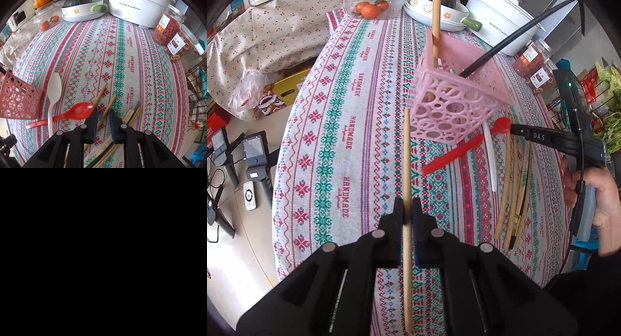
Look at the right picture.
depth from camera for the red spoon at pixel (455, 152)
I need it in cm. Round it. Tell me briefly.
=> It's about 19 centimeters away.
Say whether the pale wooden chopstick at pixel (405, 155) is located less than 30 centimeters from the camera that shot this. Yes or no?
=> yes
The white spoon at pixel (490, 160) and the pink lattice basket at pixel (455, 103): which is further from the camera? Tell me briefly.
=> Farther: the white spoon
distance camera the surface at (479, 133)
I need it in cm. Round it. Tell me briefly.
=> About 21 centimeters from the camera.
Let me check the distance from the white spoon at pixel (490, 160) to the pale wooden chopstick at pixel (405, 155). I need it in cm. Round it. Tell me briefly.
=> They're about 13 centimeters apart.
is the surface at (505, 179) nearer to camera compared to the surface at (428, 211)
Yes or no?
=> no
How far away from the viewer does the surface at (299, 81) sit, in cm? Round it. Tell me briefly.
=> The surface at (299, 81) sits about 39 centimeters away.
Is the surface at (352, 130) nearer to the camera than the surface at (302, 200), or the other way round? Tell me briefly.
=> The closer one is the surface at (302, 200).
